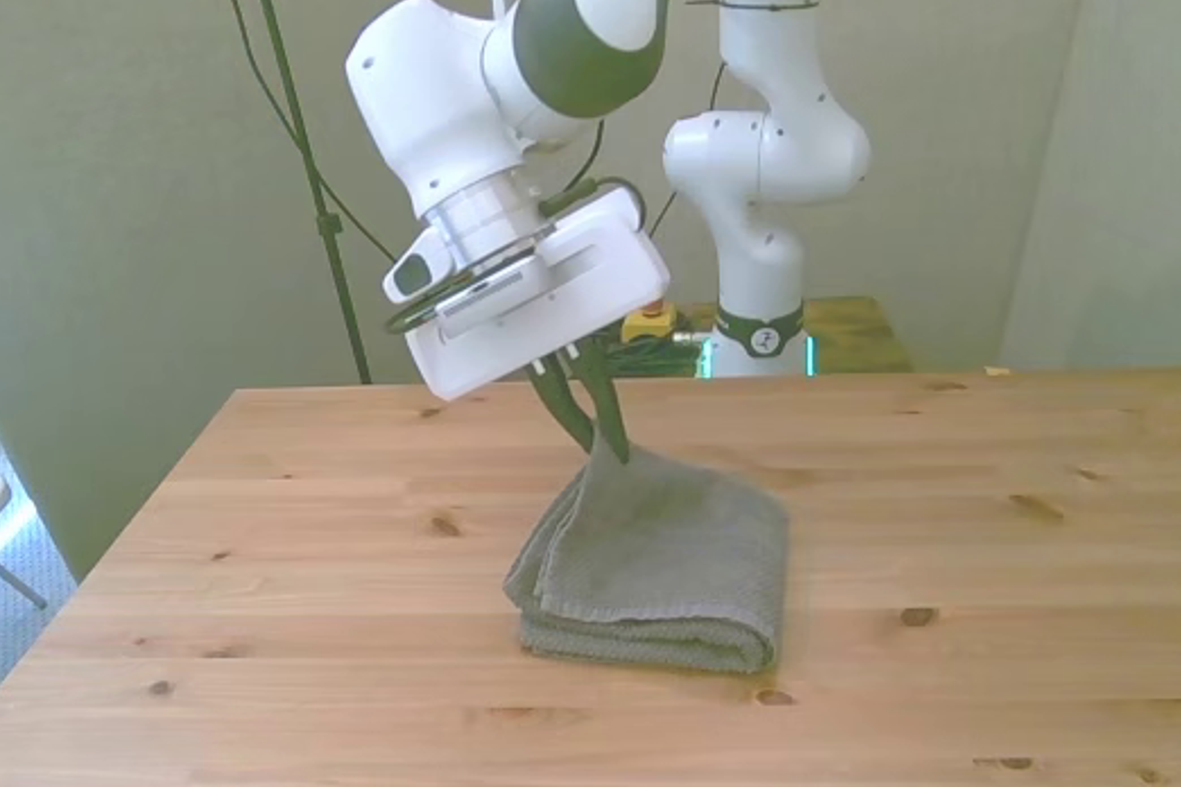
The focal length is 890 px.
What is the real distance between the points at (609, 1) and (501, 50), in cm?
8.7
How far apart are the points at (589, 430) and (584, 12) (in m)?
0.29
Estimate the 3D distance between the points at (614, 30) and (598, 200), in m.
0.11
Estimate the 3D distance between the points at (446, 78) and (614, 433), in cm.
27.1
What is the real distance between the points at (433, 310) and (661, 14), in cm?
25.8
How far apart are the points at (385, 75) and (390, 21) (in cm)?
3.5
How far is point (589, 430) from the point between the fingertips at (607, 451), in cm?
2.1
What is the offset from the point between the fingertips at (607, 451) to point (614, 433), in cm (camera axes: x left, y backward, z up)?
-0.6, 1.8, 1.4
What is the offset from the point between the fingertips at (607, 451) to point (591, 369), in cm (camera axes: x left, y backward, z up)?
1.1, 3.2, 6.0
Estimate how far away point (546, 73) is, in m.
0.57
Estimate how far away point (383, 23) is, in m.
0.58
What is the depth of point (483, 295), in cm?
65.1
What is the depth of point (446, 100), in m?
0.59
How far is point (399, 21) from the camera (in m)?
0.58
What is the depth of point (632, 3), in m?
0.57
